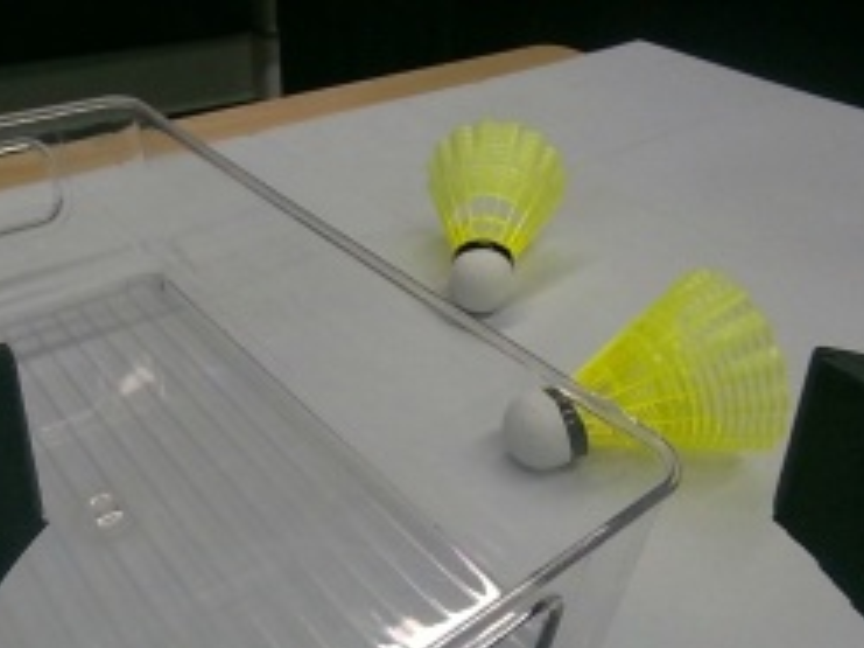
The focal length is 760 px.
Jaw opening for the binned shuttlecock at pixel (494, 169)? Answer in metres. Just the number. 0.05
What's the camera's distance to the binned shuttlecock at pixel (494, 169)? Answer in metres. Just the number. 0.32
